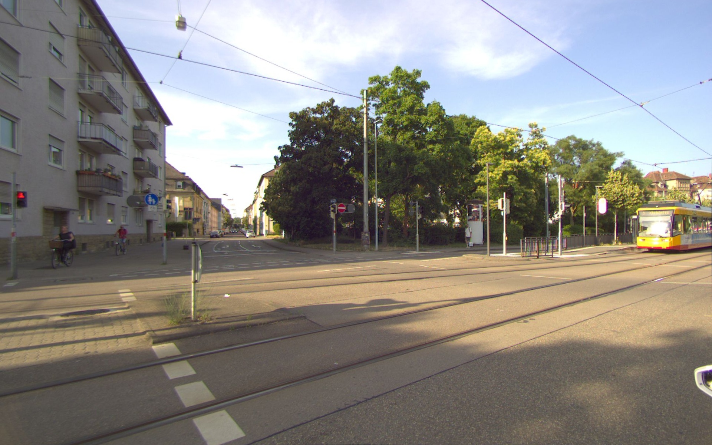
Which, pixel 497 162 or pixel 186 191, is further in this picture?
pixel 186 191

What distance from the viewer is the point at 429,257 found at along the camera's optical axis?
17.0 m

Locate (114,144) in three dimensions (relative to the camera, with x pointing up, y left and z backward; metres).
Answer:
(5.47, 17.18, -25.63)

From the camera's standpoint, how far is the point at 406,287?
28.3 feet

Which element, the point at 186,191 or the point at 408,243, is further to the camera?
the point at 186,191

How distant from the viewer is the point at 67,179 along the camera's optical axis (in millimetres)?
21565

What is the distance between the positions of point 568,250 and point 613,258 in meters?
5.03

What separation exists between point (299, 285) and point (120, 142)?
31.0 m

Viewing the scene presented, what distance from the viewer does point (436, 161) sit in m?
23.8

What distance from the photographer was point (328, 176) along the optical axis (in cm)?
3005

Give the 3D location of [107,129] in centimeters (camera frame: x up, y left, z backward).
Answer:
(724, 1979, -2878)

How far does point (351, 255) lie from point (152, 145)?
29158 millimetres

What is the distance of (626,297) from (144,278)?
41.4 ft

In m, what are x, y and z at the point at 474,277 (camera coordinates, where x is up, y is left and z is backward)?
(-1.45, -3.34, -10.54)

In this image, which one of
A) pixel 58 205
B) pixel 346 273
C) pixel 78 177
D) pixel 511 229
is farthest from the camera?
pixel 511 229

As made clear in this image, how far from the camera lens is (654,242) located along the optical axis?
78.1 ft

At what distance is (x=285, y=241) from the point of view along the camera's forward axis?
37896 mm

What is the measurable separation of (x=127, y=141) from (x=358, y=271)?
31.6 meters

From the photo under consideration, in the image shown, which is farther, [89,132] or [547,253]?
[89,132]

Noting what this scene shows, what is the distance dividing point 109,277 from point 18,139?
421 inches

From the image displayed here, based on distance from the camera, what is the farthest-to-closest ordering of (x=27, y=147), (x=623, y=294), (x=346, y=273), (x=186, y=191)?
(x=186, y=191)
(x=27, y=147)
(x=346, y=273)
(x=623, y=294)

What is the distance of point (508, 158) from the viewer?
3577 cm

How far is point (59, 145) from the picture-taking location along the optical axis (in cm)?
2089
